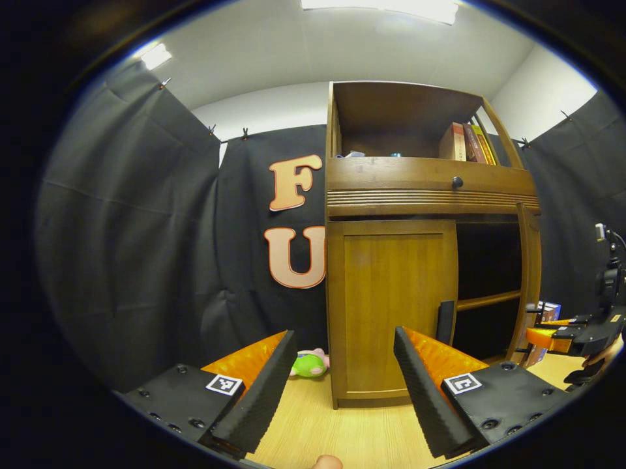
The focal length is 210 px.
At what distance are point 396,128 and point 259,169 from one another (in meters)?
0.758

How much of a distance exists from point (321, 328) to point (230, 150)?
1.258m

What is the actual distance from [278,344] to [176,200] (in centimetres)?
88.6

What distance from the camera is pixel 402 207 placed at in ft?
1.306

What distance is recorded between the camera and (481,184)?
370 mm

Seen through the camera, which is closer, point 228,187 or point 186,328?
point 186,328

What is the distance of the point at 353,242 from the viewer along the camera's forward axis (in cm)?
41.8

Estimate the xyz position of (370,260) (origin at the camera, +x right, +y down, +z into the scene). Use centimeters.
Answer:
(11.5, 6.1, 40.7)

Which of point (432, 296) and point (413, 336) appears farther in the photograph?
point (432, 296)

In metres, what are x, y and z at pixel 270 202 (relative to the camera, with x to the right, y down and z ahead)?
(-0.219, -0.183, 1.048)

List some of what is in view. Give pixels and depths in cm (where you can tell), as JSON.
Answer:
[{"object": "shoe cabinet", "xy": [429, 189], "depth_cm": 39.3}, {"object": "worktop", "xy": [344, 433]}]

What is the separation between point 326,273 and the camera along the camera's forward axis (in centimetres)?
42.3

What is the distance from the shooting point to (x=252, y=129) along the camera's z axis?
1202mm

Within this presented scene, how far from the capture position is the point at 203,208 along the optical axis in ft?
3.080

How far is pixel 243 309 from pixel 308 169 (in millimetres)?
882

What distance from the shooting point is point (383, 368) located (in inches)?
14.52

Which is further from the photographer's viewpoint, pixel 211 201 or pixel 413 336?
pixel 211 201

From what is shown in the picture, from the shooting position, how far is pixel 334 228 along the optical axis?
428mm
